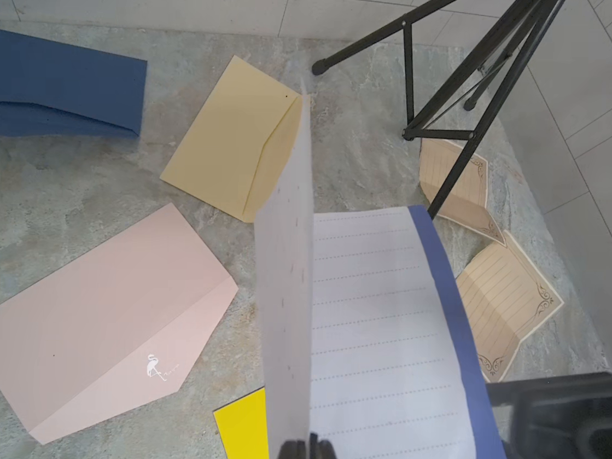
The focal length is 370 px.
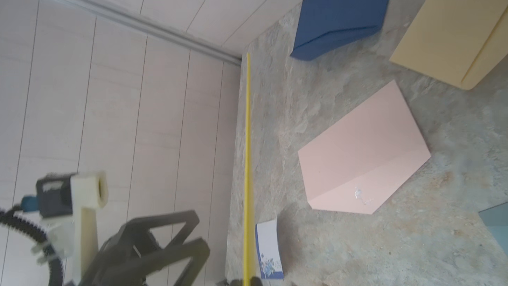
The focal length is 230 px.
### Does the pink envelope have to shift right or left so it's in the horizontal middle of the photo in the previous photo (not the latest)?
right

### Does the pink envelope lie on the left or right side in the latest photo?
right

